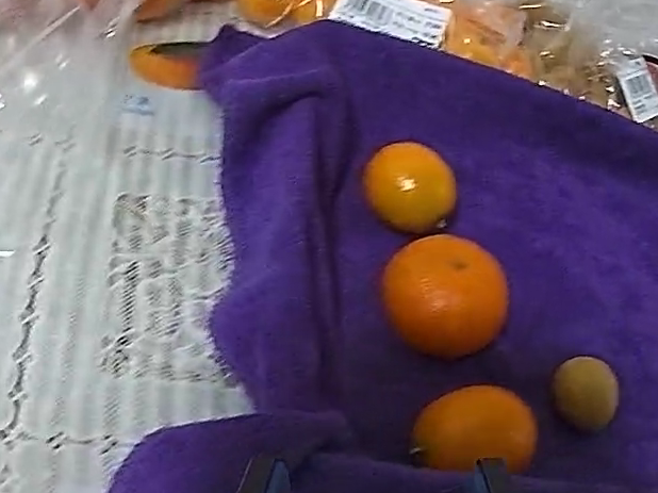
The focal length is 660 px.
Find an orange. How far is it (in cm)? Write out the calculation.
Position in the image: (443, 289)
Edges: (426, 237), (466, 356)
Apparent span = √((466 - 426)² + (356 - 237)²) = 126 px
Real span ≈ 4.0 cm
Depth = focal length · real span / apparent span = 660 · 4.0 / 126 = 21.0 cm
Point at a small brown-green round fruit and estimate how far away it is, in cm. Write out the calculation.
Position in the image: (586, 385)
Edges: (583, 357), (588, 431)
Apparent span = √((588 - 583)² + (431 - 357)²) = 74 px
Real span ≈ 2.6 cm
Depth = focal length · real span / apparent span = 660 · 2.6 / 74 = 23.2 cm
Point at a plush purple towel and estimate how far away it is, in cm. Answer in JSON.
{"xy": [639, 250], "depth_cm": 30.3}
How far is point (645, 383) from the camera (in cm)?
24.9
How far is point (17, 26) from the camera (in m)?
0.213
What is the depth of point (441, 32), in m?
0.313
